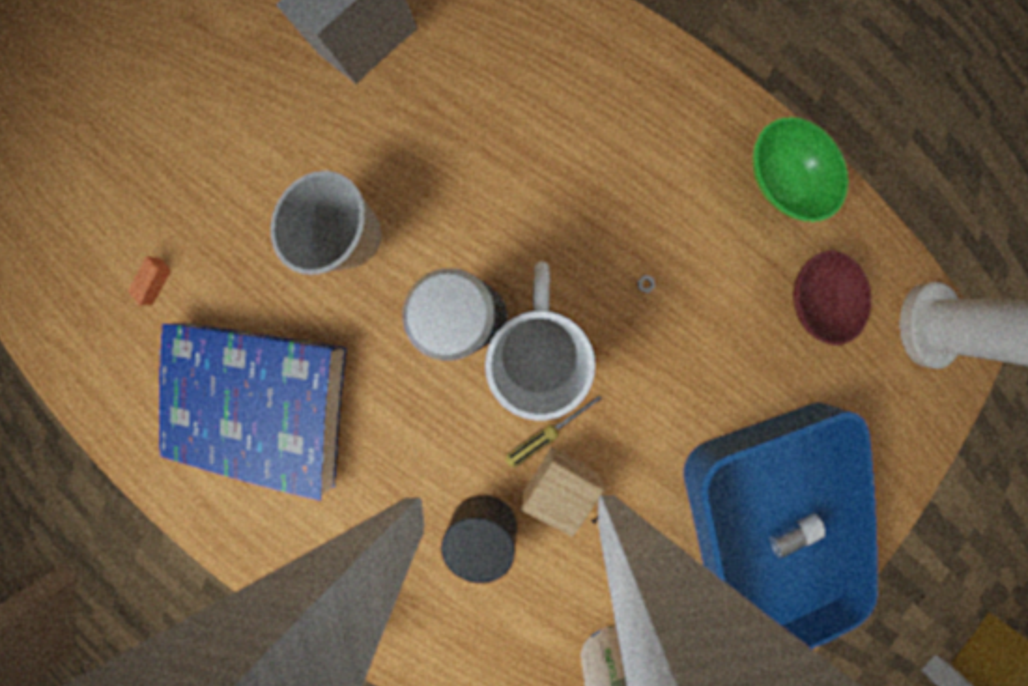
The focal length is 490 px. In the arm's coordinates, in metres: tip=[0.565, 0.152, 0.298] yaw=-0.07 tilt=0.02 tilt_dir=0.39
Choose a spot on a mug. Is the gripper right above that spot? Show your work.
Mug: at (541, 359)
Where the gripper would land: (529, 375)
Offset right in the image ≈ 0.010 m
Offset up in the image ≈ 0.013 m
Image right, in the arm's axes = (cos(yaw), sin(yaw)) = (cos(-0.07), sin(-0.07)) = (0.998, -0.070)
Image up, in the arm's axes = (-sin(yaw), cos(yaw)) = (0.070, 0.998)
Move = offset right * image right + offset up * image up = 0.010 * (0.998, -0.070) + 0.013 * (0.070, 0.998) = (0.011, 0.012) m
Target = tip + move = (0.565, 0.152) + (0.011, 0.012) = (0.576, 0.164) m
Length of the move = sqrt(0.011^2 + 0.012^2) = 0.016 m
Lined up (within 0.02 m)? 0.016 < 0.02, so yes
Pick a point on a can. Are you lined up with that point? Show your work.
Can: at (453, 314)
Where the gripper would land: (529, 375)
Offset right in the image ≈ -0.040 m
Offset up in the image ≈ 0.049 m
Image right, in the arm's axes = (cos(yaw), sin(yaw)) = (cos(-0.07), sin(-0.07)) = (0.998, -0.070)
Image up, in the arm's axes = (-sin(yaw), cos(yaw)) = (0.070, 0.998)
Move = offset right * image right + offset up * image up = -0.040 * (0.998, -0.070) + 0.049 * (0.070, 0.998) = (-0.036, 0.052) m
Target = tip + move = (0.565, 0.152) + (-0.036, 0.052) = (0.529, 0.204) m
Length of the move = sqrt((-0.036)^2 + 0.052^2) = 0.063 m
Lined up (within 0.02 m)? 0.063 >= 0.02, so no
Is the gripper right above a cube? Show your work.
Cube: at (561, 492)
Where the gripper would land: (529, 375)
Offset right in the image ≈ 0.023 m
Offset up in the image ≈ -0.087 m
Image right, in the arm's axes = (cos(yaw), sin(yaw)) = (cos(-0.07), sin(-0.07)) = (0.998, -0.070)
Image up, in the arm's axes = (-sin(yaw), cos(yaw)) = (0.070, 0.998)
Move = offset right * image right + offset up * image up = 0.023 * (0.998, -0.070) + (-0.087) * (0.070, 0.998) = (0.017, -0.088) m
Target = tip + move = (0.565, 0.152) + (0.017, -0.088) = (0.582, 0.064) m
Length of the move = sqrt(0.017^2 + (-0.088)^2) = 0.090 m
Lined up (within 0.02 m)? 0.090 >= 0.02, so no
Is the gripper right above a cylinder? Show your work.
Cylinder: at (481, 539)
Where the gripper would land: (529, 375)
Offset right in the image ≈ -0.041 m
Offset up in the image ≈ -0.122 m
Image right, in the arm's axes = (cos(yaw), sin(yaw)) = (cos(-0.07), sin(-0.07)) = (0.998, -0.070)
Image up, in the arm's axes = (-sin(yaw), cos(yaw)) = (0.070, 0.998)
Move = offset right * image right + offset up * image up = -0.041 * (0.998, -0.070) + (-0.122) * (0.070, 0.998) = (-0.049, -0.119) m
Target = tip + move = (0.565, 0.152) + (-0.049, -0.119) = (0.516, 0.033) m
Length of the move = sqrt((-0.049)^2 + (-0.119)^2) = 0.129 m
Lined up (within 0.02 m)? 0.129 >= 0.02, so no
